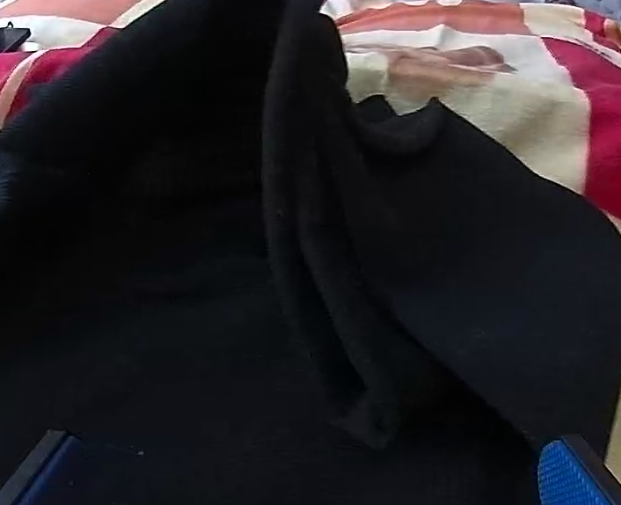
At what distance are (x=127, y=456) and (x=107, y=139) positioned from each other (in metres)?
0.12

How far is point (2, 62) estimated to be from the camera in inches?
13.52

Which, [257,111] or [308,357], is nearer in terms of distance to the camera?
[308,357]

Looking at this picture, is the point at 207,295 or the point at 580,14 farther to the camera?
the point at 580,14

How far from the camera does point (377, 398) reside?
14.5 cm

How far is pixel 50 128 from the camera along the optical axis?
0.648 feet

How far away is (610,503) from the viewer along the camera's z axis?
7.6 cm

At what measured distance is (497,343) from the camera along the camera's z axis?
0.15m

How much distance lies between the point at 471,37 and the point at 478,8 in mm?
133

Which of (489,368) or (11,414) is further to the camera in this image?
(11,414)

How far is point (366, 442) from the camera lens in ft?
0.49

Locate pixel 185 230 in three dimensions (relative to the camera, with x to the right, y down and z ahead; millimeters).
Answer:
(-54, -10, 231)

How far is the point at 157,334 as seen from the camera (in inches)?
7.74

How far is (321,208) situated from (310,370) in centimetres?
5.4

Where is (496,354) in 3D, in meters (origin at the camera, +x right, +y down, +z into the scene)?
(0.054, 0.029, 0.147)

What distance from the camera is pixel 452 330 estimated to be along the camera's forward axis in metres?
0.15

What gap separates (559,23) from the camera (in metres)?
0.53

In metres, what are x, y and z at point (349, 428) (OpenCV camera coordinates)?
(0.012, 0.053, 0.157)

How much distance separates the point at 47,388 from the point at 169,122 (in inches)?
4.51

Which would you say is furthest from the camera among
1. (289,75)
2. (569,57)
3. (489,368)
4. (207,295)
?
(569,57)

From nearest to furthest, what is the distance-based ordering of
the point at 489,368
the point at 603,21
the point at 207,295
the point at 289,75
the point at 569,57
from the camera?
the point at 489,368 < the point at 289,75 < the point at 207,295 < the point at 569,57 < the point at 603,21

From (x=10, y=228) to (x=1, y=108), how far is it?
190mm

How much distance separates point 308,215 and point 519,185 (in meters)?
0.10
